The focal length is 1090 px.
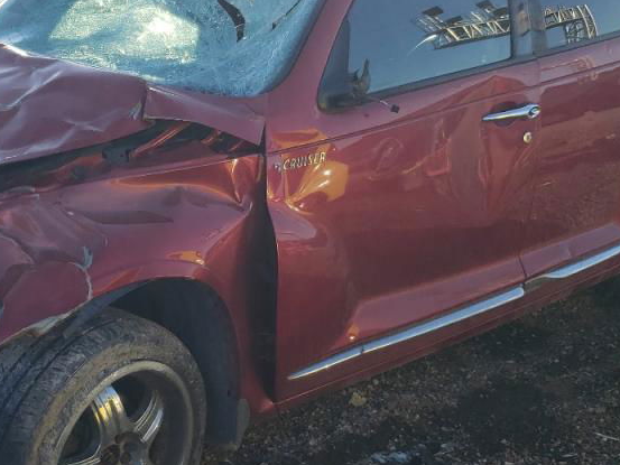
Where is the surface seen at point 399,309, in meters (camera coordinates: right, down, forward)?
(0.29, 0.25, 3.57)

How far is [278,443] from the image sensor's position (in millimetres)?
3830

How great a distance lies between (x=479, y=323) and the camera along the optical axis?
392 cm

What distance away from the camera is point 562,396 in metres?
4.28

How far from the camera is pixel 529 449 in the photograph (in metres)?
3.87

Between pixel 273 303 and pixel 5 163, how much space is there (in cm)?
87

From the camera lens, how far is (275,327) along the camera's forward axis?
10.4 feet

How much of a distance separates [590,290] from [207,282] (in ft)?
8.91

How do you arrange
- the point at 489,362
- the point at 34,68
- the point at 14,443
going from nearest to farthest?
the point at 14,443, the point at 34,68, the point at 489,362

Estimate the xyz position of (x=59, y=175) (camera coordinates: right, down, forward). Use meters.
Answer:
(-0.67, -0.15, 2.87)

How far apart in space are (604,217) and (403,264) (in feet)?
3.93

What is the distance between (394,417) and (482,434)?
1.06 ft

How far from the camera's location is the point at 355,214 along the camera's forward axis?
3335 millimetres

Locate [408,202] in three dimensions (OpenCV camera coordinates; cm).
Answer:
(31, -10, 350)

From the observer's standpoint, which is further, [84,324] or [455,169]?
[455,169]

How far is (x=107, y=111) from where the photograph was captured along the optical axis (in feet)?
9.68

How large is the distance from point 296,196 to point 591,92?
4.89 ft

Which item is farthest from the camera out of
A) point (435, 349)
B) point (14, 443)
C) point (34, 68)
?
point (435, 349)

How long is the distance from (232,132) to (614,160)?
73.2 inches

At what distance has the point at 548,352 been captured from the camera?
4658 millimetres

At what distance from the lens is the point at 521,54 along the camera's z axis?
3883 millimetres

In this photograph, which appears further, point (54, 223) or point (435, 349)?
point (435, 349)

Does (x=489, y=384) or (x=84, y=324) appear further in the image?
(x=489, y=384)
